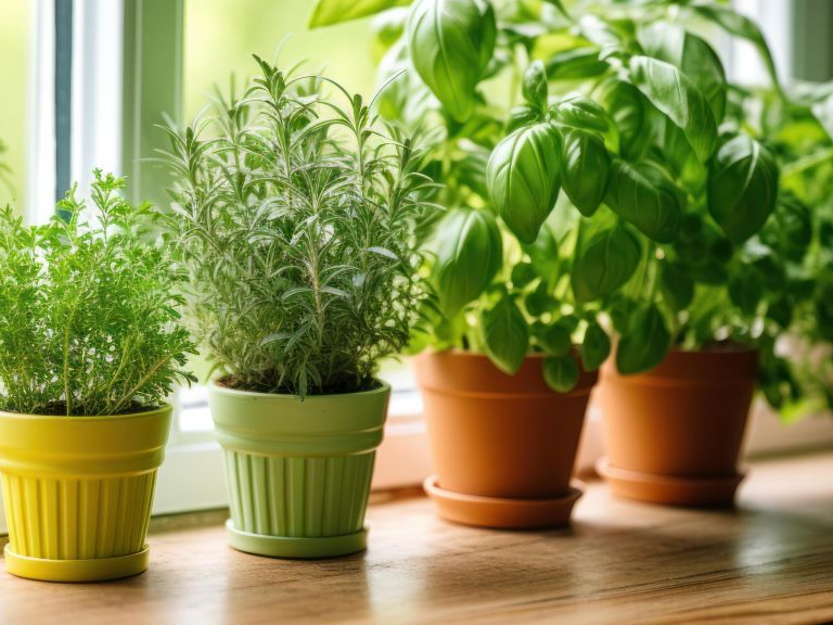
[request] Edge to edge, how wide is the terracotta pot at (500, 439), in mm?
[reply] About 130 millimetres across.
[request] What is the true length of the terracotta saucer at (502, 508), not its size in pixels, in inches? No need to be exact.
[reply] I make the terracotta saucer at (502, 508) about 3 inches.
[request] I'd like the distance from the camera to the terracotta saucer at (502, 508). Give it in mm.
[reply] It's roughly 1179 millimetres from the lens.
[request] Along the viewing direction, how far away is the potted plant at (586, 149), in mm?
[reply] The potted plant at (586, 149) sits about 1070 millimetres away.
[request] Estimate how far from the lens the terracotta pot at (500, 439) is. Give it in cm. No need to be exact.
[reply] 117 centimetres from the camera.
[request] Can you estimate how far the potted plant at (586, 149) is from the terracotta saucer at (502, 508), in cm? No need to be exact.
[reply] Roughly 25 centimetres in a straight line.
